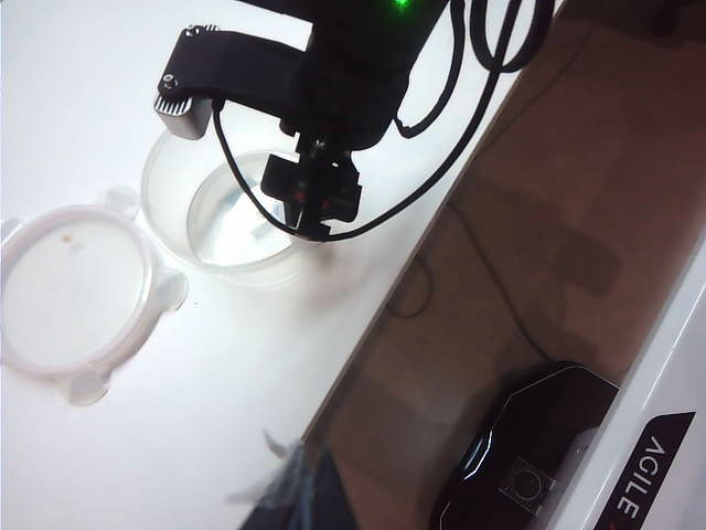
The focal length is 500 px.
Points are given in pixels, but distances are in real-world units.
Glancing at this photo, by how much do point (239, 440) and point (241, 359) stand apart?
64mm

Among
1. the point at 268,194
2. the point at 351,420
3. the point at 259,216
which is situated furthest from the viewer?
the point at 351,420

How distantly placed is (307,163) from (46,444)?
1.087 feet

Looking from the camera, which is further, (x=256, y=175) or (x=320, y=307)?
(x=256, y=175)

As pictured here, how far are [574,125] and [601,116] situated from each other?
77 mm

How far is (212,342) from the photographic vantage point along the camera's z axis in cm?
43.1

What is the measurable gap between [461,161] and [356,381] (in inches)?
30.39

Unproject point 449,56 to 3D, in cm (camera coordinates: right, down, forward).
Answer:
(8.8, -21.3, 51.0)

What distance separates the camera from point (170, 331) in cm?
43.6

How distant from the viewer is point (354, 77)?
0.831ft

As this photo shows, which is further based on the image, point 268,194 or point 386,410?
point 386,410

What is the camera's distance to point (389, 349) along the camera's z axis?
116.3 centimetres

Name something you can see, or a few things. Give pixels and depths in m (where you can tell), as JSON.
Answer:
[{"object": "box", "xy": [225, 228], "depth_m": 0.464}, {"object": "cable", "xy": [473, 239]}, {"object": "lid", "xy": [73, 293], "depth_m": 0.452}]

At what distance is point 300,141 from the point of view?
0.291 meters

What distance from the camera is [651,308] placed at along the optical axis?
1146 millimetres

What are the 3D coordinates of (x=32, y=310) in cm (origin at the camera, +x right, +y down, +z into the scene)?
(-29.4, 4.0, 44.8)

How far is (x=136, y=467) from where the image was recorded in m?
0.402

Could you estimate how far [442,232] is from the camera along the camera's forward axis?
4.101ft
